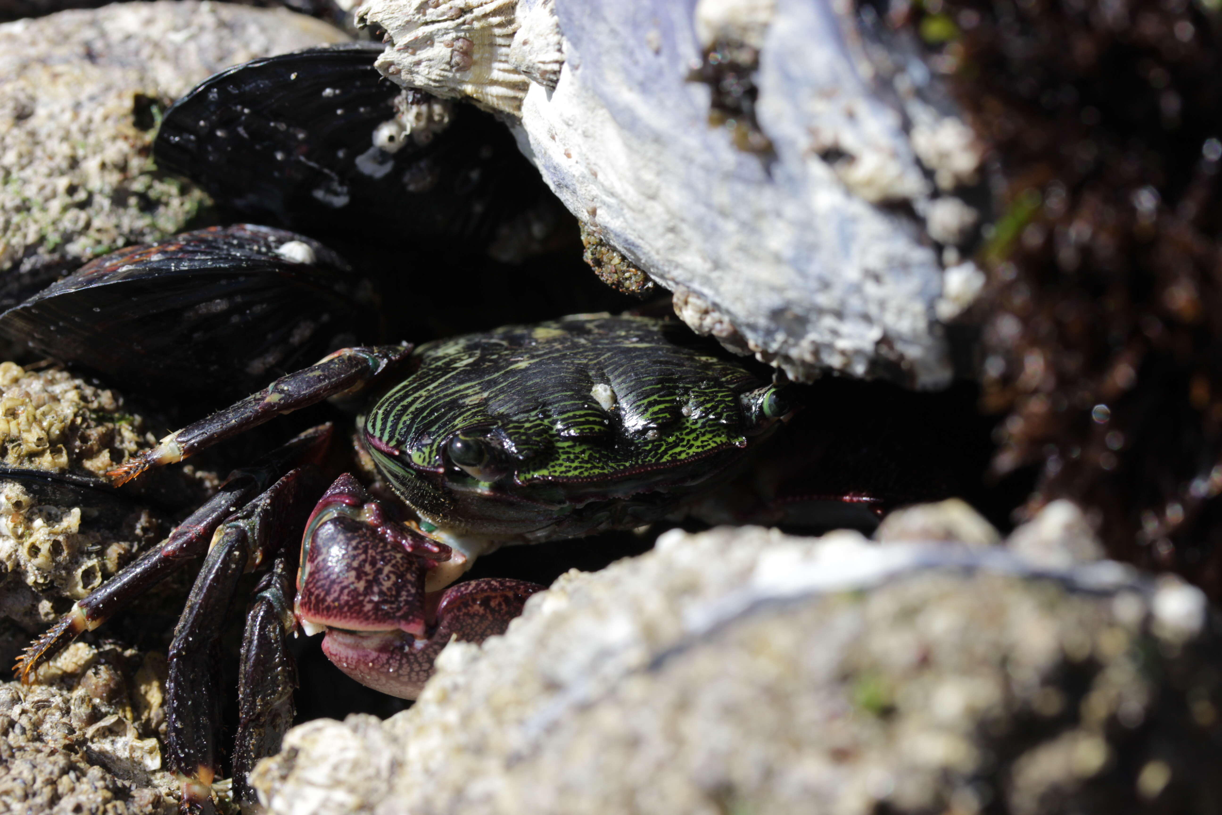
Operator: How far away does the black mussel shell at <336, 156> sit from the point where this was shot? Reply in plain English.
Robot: The black mussel shell at <336, 156> sits about 10.2 centimeters away.
